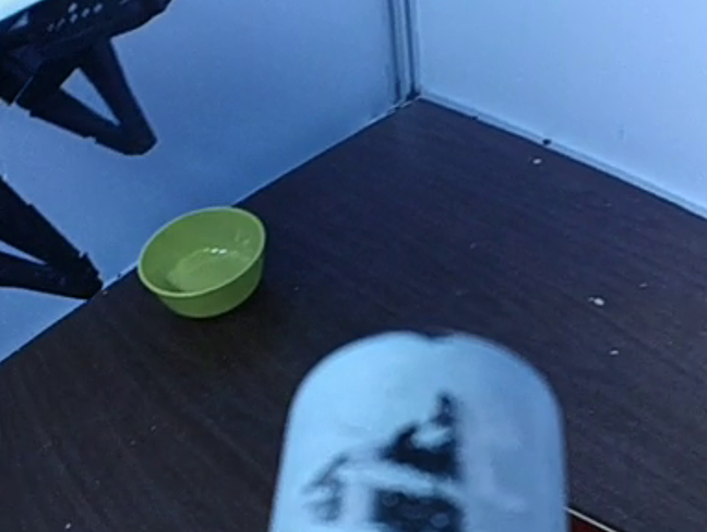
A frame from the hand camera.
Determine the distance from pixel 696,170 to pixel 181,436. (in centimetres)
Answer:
54.3 centimetres
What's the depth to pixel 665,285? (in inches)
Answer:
19.6 inches
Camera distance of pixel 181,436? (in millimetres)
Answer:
445 millimetres
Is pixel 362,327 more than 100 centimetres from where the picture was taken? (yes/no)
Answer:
No
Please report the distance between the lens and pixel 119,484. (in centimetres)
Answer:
41.8 centimetres
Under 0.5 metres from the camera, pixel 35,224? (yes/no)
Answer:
Yes
